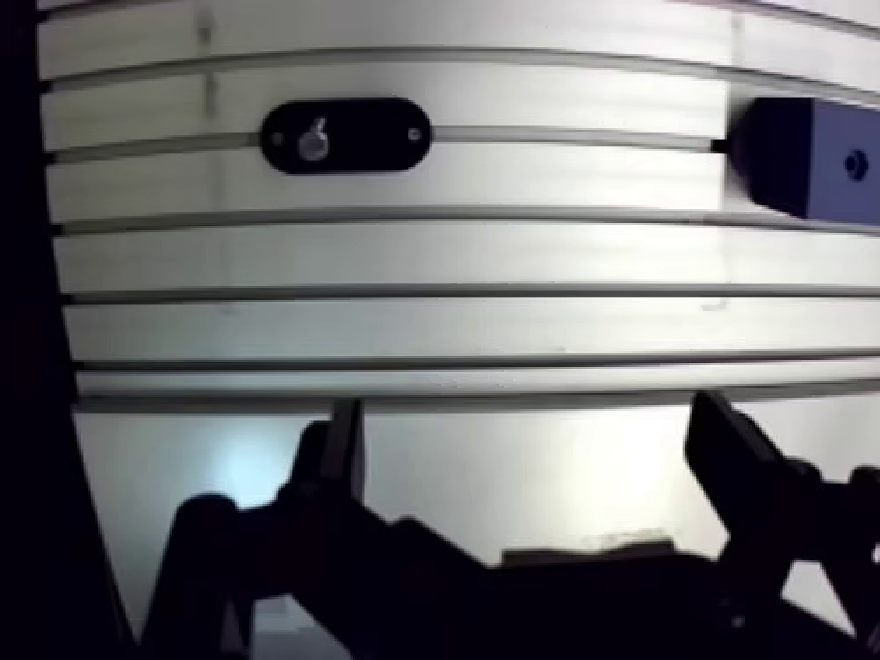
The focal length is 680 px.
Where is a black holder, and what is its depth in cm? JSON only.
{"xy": [345, 137], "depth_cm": 38.9}
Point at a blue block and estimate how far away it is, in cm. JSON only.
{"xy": [821, 157], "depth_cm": 33.5}
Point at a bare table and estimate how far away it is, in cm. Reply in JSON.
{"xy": [462, 325], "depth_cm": 44.0}
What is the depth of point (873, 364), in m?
0.46
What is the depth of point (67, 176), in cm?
40.2
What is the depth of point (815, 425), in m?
0.46
